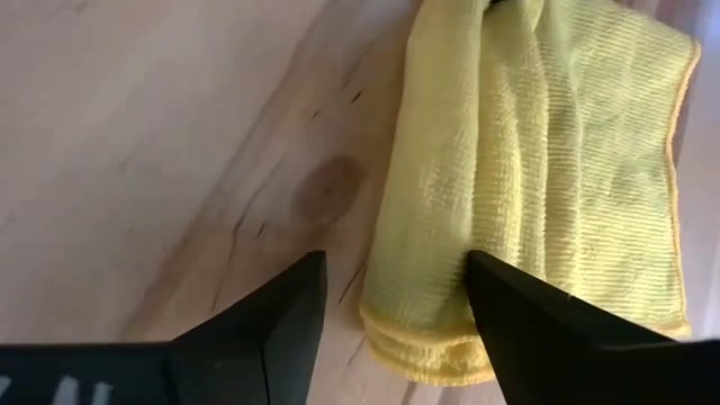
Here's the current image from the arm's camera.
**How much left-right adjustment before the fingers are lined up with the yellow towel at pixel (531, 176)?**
right: 0.045 m

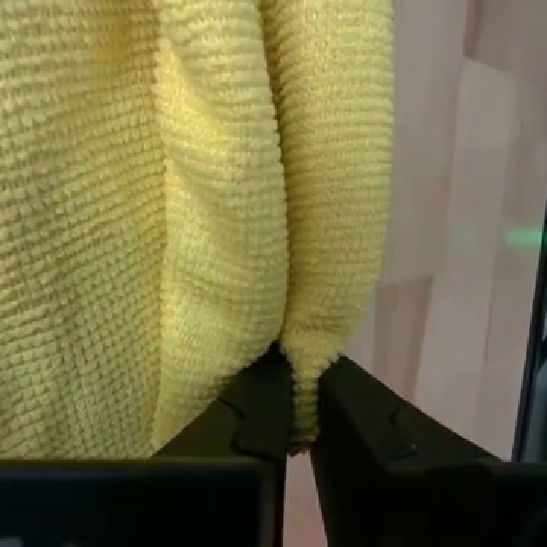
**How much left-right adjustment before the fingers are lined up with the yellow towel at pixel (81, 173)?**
left: 0.039 m

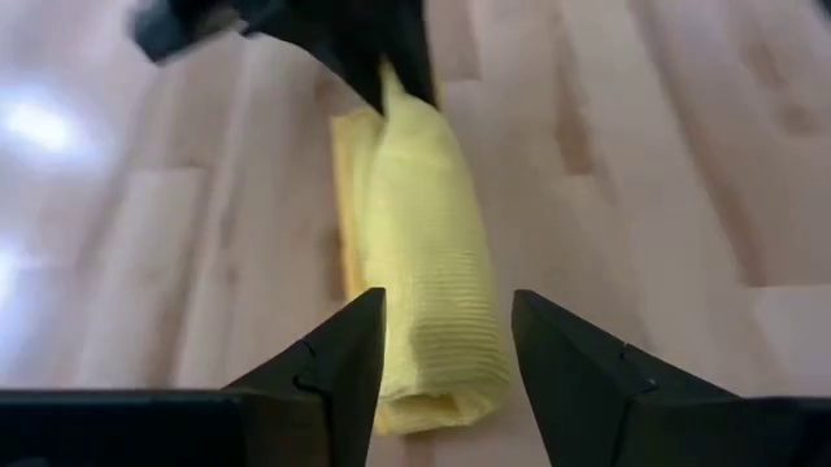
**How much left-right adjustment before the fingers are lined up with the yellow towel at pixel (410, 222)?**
left: 0.013 m

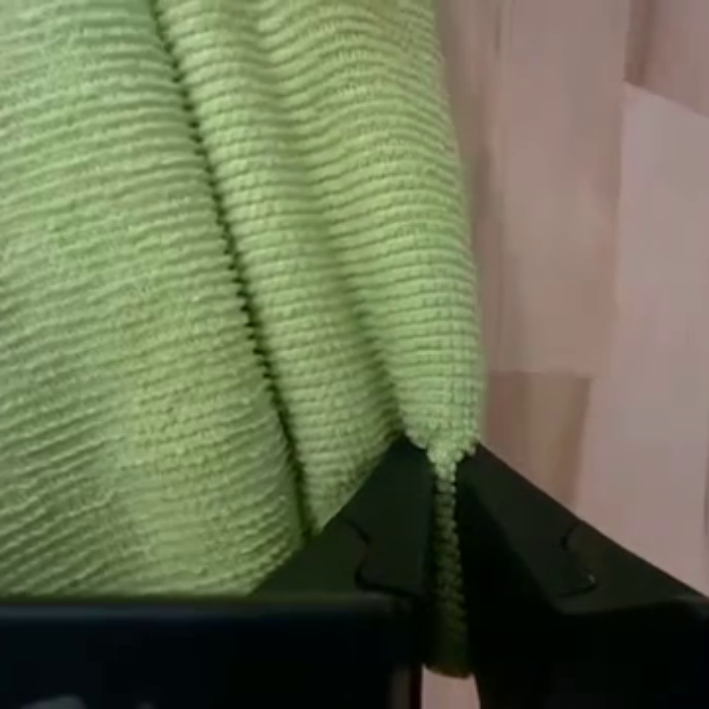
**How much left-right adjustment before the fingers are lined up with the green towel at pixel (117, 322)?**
left: 0.049 m

